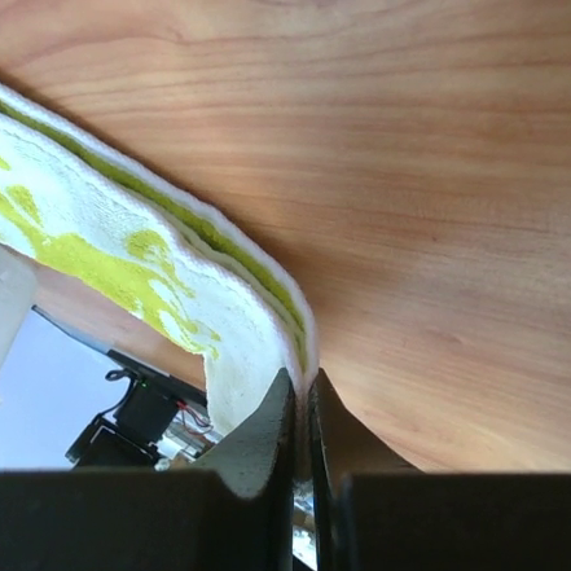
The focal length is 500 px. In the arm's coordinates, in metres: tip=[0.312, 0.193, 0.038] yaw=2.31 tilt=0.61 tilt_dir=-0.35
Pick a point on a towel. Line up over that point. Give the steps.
Towel: pixel (11, 171)
Going straight down, the gripper lands at: (346, 312)
Offset right in the picture: about -0.120 m
Offset up in the picture: about 0.013 m
Picture right, in the arm's axes = (cos(yaw), sin(yaw)) = (cos(2.31), sin(2.31)) = (-0.674, 0.739)
Picture up, in the arm's axes = (-sin(yaw), cos(yaw)) = (-0.739, -0.674)
Move = offset right * picture right + offset up * picture up = -0.120 * (-0.674, 0.739) + 0.013 * (-0.739, -0.674) = (0.071, -0.097) m
Target = tip + move = (0.312, 0.193) + (0.071, -0.097) = (0.383, 0.096) m
Length of the move = sqrt(0.071^2 + (-0.097)^2) = 0.120 m
Already lined up (within 0.02 m)? 0.120 >= 0.02, so no
